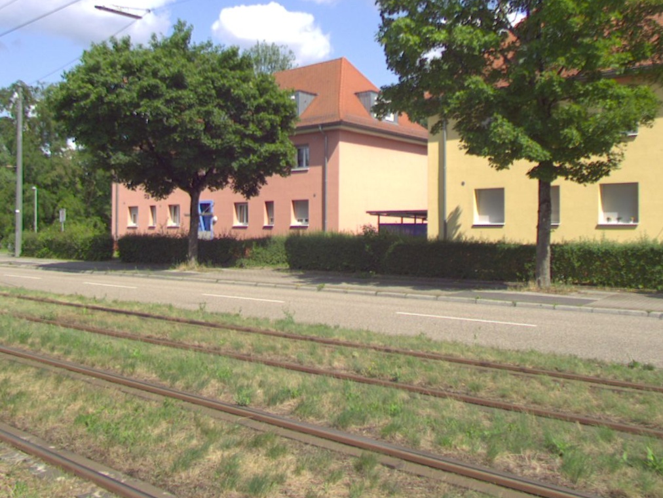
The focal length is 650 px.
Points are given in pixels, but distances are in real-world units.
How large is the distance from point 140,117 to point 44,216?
37.9 metres

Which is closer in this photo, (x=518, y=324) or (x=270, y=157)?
(x=518, y=324)

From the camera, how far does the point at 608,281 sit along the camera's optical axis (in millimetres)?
19010

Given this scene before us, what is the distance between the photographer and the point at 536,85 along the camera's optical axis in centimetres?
1814

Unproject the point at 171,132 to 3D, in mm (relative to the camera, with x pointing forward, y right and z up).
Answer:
(24341, -6110, 4281)

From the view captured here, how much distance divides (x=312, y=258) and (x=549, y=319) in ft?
43.9

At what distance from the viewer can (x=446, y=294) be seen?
58.3 feet

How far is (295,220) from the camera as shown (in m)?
34.7

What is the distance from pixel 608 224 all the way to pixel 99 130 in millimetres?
18838

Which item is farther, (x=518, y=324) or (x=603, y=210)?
(x=603, y=210)

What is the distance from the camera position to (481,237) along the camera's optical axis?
25287 mm

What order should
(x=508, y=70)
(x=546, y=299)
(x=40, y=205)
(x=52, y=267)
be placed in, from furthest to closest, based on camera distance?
(x=40, y=205), (x=52, y=267), (x=508, y=70), (x=546, y=299)

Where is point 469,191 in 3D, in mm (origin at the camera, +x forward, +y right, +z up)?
(25562, 5258, 2184)

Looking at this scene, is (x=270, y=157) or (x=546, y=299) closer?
(x=546, y=299)

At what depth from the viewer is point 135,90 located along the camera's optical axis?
78.8 feet

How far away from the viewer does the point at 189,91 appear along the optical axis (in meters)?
23.9

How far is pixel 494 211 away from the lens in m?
25.2

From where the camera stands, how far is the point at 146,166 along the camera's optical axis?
26.1 m

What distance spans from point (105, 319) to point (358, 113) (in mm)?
26430

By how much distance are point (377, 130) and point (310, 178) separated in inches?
171

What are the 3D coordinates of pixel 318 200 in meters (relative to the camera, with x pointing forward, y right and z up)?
(33.30, -0.73, 2.42)

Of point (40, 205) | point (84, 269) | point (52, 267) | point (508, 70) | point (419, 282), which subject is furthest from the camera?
point (40, 205)

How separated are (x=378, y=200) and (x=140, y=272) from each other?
13.6m
